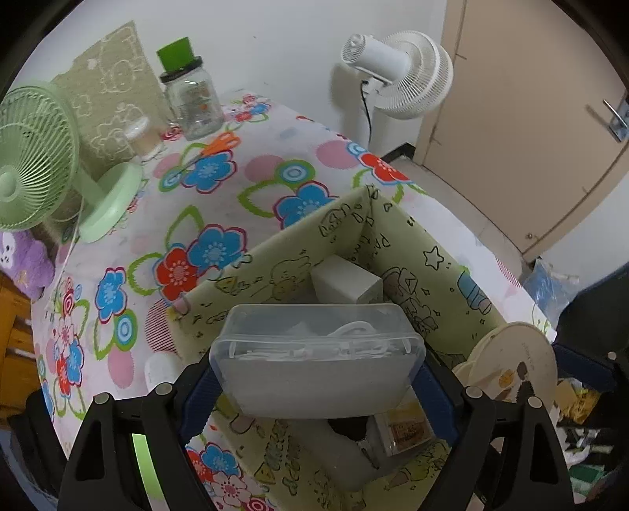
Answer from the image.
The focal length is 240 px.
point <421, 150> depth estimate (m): 1.156
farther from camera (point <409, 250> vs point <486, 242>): point <486, 242>
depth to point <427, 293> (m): 0.142
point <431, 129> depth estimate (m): 1.015
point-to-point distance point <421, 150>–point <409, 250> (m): 1.290
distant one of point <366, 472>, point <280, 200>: point <280, 200>
